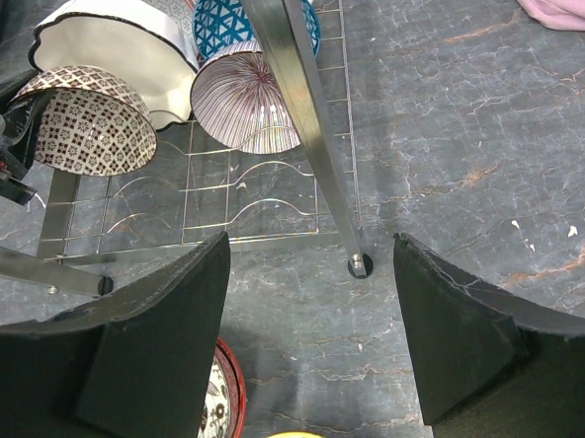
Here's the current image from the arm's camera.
[request] Measure the gap from the fingertips to the brown-patterned bowl located at (96, 131). Measure in meters. Answer in JSON.
[reply] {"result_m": 0.293}
[request] What's the depth of the blue triangle-patterned bowl located at (221, 24) in this frame? Measure in meters. Answer in JSON.
[reply] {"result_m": 0.328}
[request] Which way should I jog the tool to line it up with the blue triangle-patterned bowl located at (221, 24), left or right? Answer in JSON.
[reply] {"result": "left"}
